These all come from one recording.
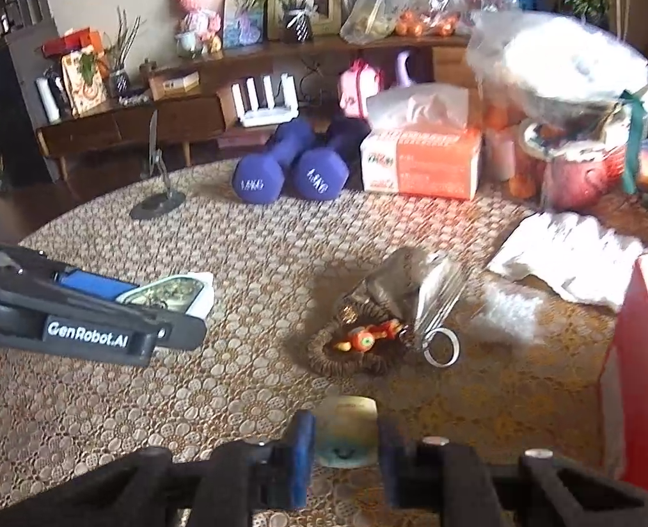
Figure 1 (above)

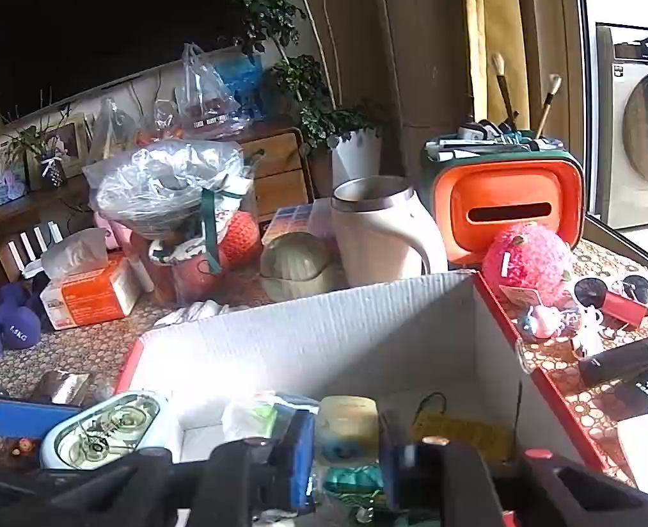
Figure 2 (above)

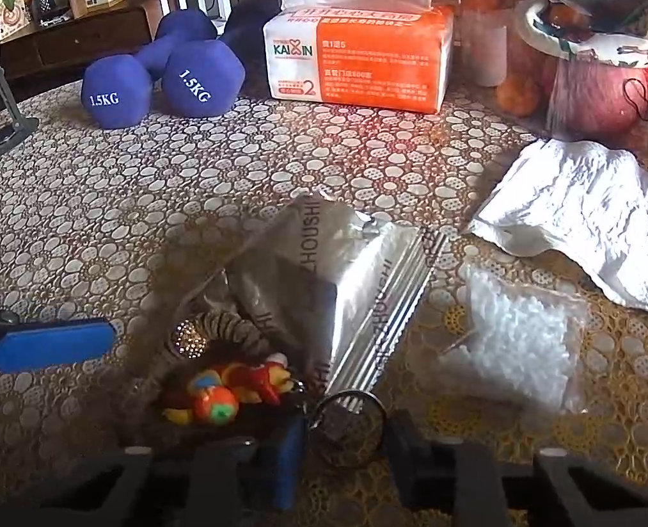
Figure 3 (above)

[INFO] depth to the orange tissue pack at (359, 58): 12.3 inches
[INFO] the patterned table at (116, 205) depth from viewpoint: 11.3 inches
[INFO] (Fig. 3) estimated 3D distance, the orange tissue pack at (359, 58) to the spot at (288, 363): 9.3 inches
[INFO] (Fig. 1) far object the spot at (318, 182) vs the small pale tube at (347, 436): the spot at (318, 182)
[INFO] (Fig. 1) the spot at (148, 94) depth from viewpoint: 77.4 inches
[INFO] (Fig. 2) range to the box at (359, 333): 14.9 inches
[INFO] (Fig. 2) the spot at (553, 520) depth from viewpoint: 2.4 inches
